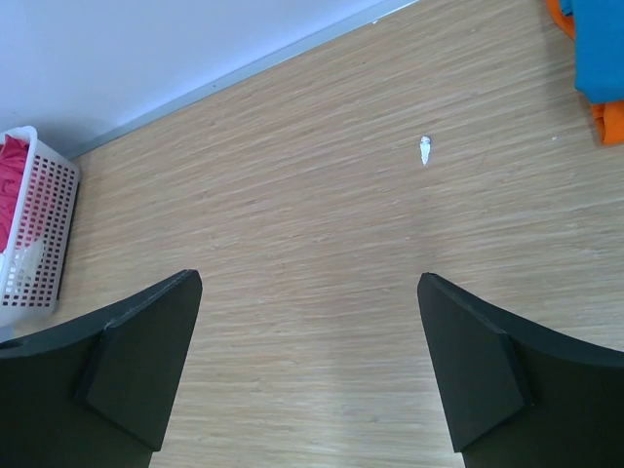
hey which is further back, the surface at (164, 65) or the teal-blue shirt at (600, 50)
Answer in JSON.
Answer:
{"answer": "surface at (164, 65)"}
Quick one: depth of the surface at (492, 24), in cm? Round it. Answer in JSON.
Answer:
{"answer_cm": 39}
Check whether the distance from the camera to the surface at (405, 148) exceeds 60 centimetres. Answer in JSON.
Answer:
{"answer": false}
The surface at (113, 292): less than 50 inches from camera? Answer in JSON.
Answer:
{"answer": true}
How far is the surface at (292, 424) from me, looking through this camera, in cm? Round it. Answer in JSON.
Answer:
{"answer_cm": 41}
